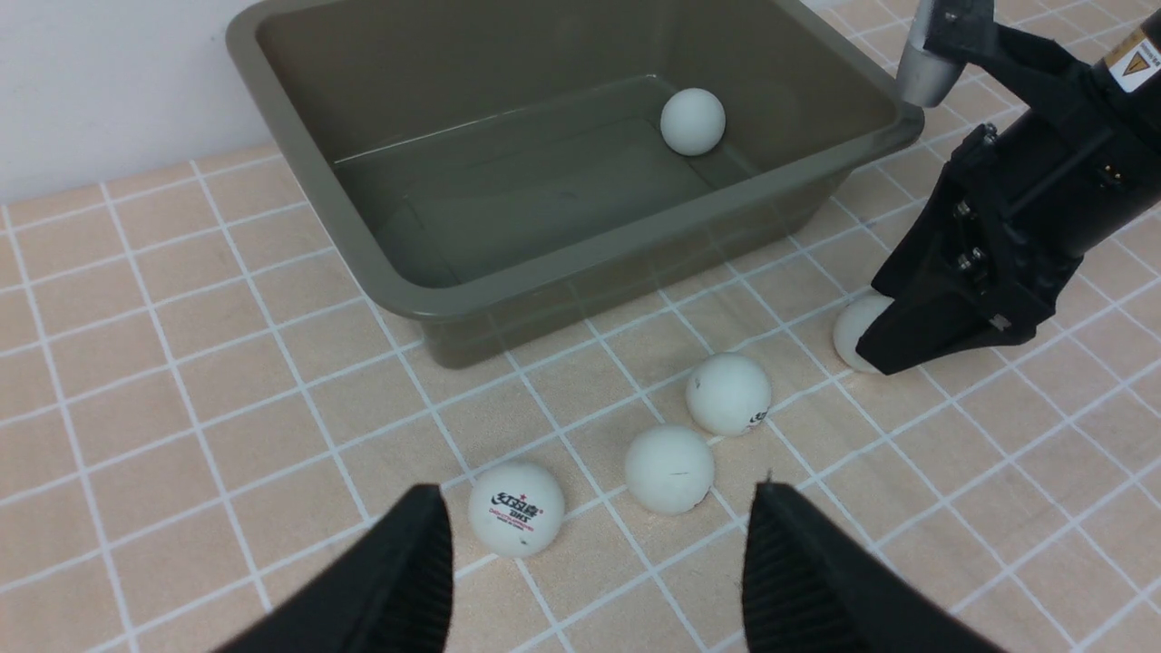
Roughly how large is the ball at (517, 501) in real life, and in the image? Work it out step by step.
Physical size ≈ 3.7 cm
Edges: (517, 462), (517, 557)
Apparent size = 557 − 462 = 95 px
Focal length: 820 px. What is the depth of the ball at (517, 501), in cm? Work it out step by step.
Depth = focal length × physical size ÷ apparent size = 820 × 3.7 ÷ 95 = 31.9 cm
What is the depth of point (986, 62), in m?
0.31
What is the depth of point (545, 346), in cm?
41.5
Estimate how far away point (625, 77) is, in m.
0.56
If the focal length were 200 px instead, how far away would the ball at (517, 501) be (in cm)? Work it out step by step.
Depth = focal length × physical size ÷ apparent size = 200 × 3.7 ÷ 95 = 7.8 cm
